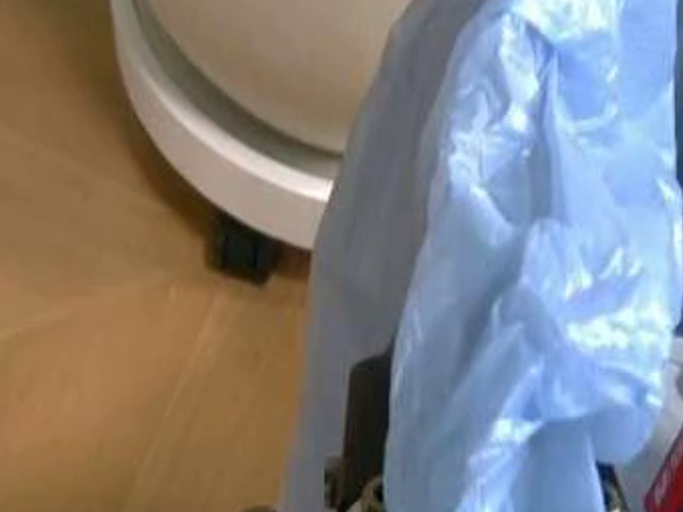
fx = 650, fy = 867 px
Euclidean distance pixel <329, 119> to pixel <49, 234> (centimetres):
26.2
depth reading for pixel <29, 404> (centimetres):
48.7
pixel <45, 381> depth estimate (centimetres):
49.7
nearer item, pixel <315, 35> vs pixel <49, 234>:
pixel <315, 35>
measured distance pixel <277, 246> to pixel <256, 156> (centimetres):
8.5
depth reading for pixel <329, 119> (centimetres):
44.2
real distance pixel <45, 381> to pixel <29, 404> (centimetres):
1.6
